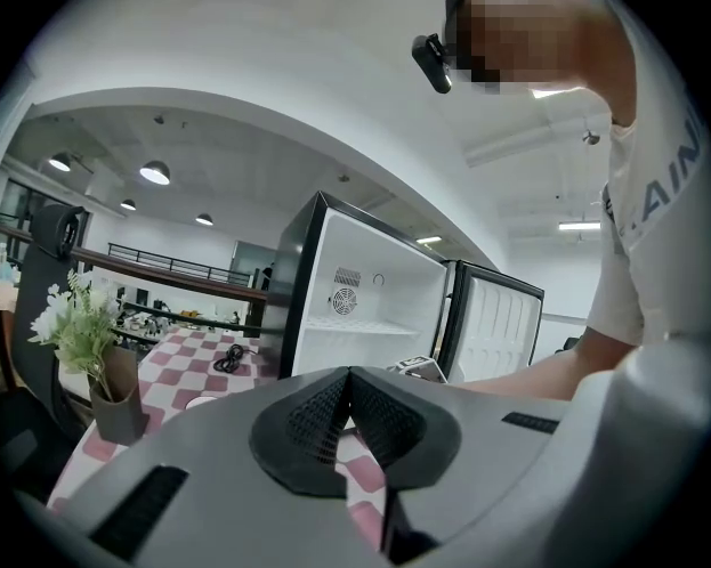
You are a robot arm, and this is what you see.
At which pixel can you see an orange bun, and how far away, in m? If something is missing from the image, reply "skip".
skip

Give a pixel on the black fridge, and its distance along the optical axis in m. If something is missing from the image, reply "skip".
x=331, y=293, 0.494 m

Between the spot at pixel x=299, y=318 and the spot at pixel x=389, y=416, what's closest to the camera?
the spot at pixel x=389, y=416

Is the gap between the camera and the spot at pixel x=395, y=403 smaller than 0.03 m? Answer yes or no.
No.

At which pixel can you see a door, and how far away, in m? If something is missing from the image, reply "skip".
x=499, y=326, 0.428 m

